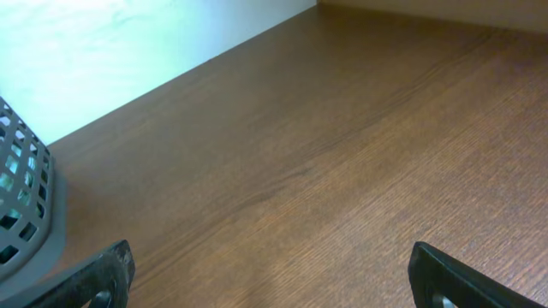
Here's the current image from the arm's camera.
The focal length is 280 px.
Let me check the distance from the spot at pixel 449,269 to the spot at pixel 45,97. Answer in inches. approx 24.9 in
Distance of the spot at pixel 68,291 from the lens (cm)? Depth: 6.6 cm.
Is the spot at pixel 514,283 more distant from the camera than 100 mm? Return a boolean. true
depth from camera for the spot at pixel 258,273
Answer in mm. Around 240 mm.
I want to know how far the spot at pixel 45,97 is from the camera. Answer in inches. Maybe 19.4 in.
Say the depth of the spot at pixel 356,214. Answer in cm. 25.6 cm or so.
